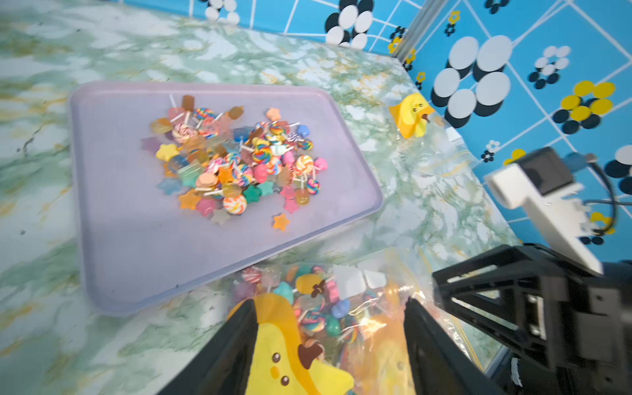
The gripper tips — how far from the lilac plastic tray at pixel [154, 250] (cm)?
23.1 centimeters.
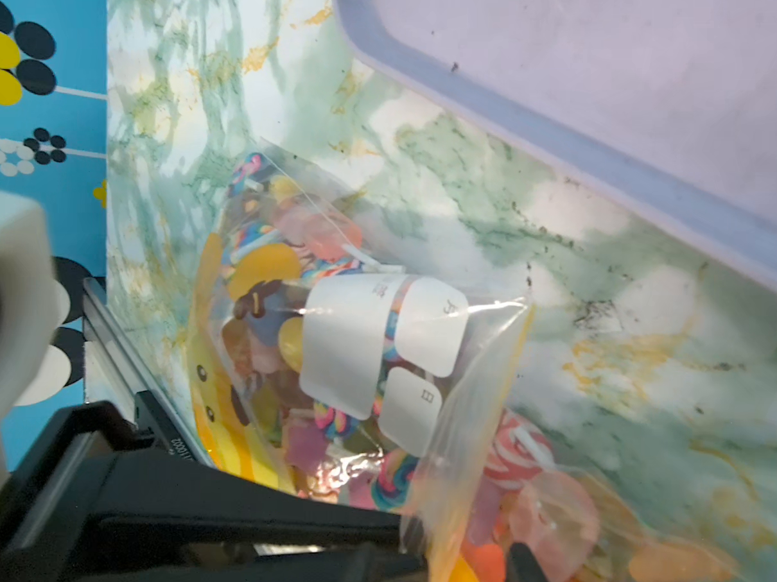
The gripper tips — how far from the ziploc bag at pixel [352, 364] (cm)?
6.8 centimeters.
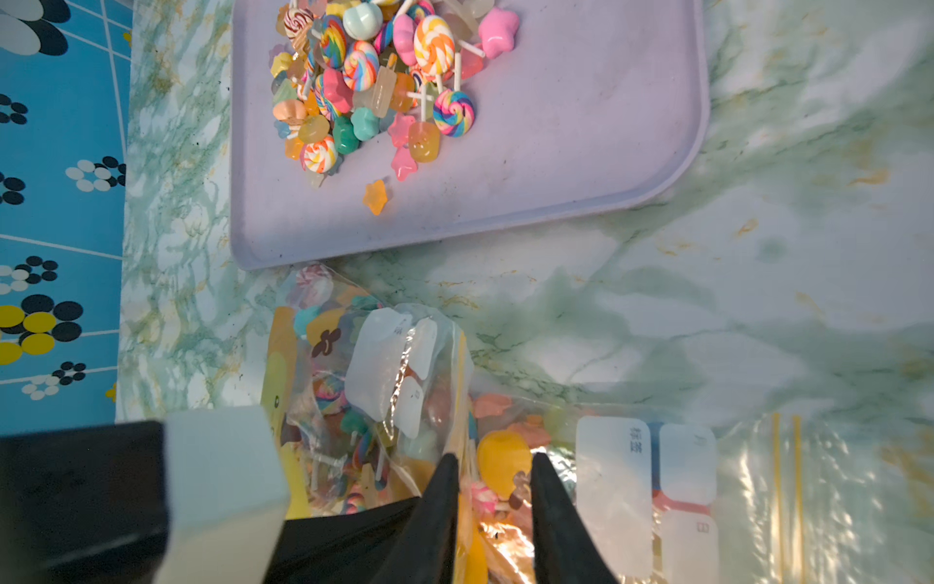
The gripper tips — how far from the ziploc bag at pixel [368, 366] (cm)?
10.8 centimeters.
